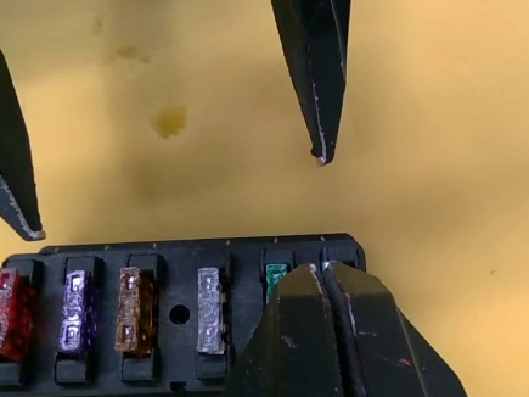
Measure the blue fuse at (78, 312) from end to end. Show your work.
True span ≈ 1.9 cm
Edges: (73, 355), (84, 271)
Span in pixels = sqrt((84 - 73)^2 + (355 - 271)^2) = 85 px
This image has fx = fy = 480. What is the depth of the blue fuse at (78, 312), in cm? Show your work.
Depth = focal length * true span / span in pixels = 480 * 1.9 / 85 = 10.7 cm
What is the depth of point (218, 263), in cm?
11.3
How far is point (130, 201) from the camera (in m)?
0.15
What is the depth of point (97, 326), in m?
0.11
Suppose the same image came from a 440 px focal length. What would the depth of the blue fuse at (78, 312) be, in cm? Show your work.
Depth = focal length * true span / span in pixels = 440 * 1.9 / 85 = 9.8 cm
